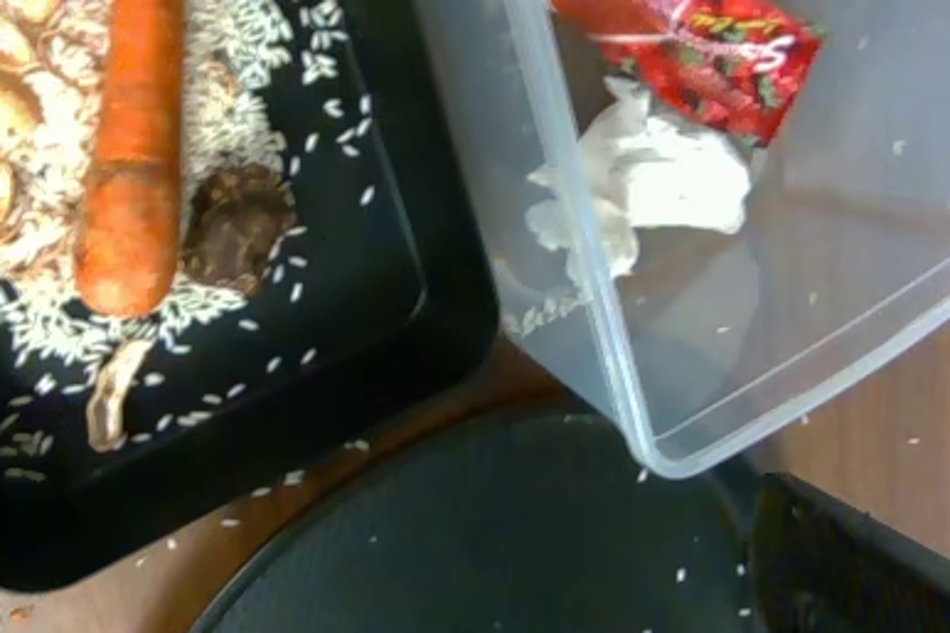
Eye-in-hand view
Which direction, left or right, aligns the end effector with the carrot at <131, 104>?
With respect to the fingers, the carrot at <131, 104> is located on the left.
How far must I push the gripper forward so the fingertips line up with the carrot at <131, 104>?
The approach depth from the fingertips to the carrot at <131, 104> is about 6.1 inches.
